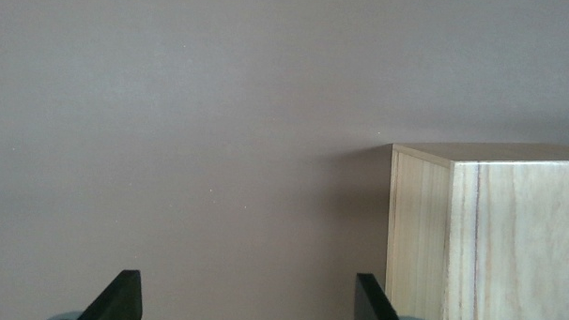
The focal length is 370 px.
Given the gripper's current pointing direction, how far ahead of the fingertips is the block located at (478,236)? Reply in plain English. Depth-wise, along the approach, the block located at (478,236) lies in front of the fingers by 0.249 meters.
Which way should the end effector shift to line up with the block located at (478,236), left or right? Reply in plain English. Compared with the jaws, the block located at (478,236) is off to the right.
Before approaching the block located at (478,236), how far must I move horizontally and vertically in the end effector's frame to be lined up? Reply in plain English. Aligning the claw with the block located at (478,236) in the tool frame takes 0.249 meters right and 0.052 meters down.
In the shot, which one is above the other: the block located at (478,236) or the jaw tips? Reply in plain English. The block located at (478,236) appears above the jaw tips in the shot.
